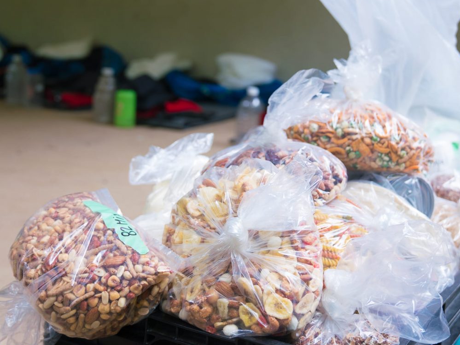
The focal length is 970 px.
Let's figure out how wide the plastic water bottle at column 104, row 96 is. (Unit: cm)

7.7 cm

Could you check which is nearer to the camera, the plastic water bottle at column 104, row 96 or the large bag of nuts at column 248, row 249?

the large bag of nuts

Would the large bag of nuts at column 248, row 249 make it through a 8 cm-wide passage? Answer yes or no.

no

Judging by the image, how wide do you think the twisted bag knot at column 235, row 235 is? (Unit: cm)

3.2 cm

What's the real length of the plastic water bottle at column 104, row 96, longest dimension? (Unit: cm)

20.7 cm

